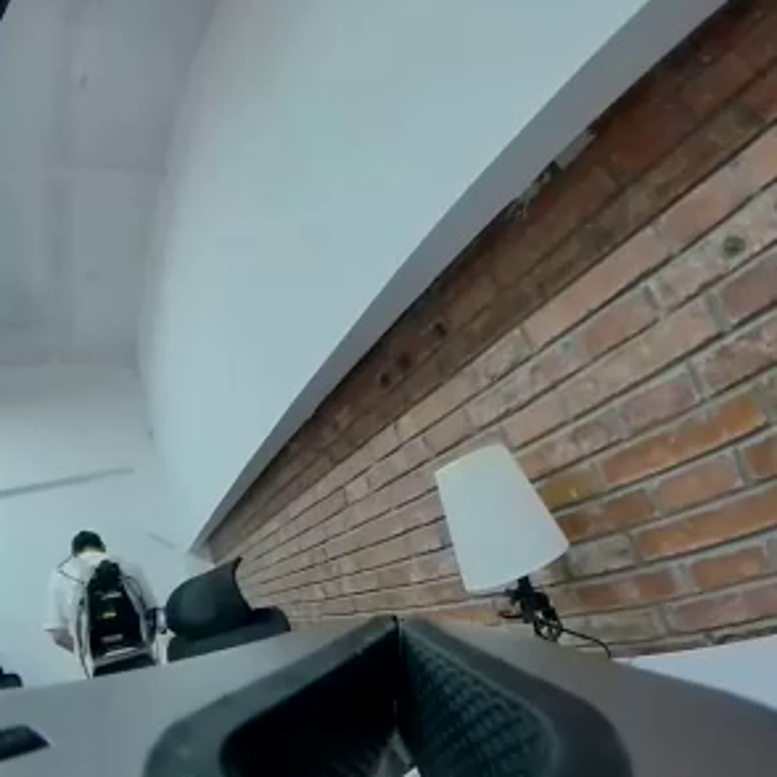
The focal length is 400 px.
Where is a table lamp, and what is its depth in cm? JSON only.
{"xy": [506, 532], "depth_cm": 49.7}
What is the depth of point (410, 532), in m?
0.896
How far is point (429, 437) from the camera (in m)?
0.803
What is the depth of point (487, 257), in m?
0.628
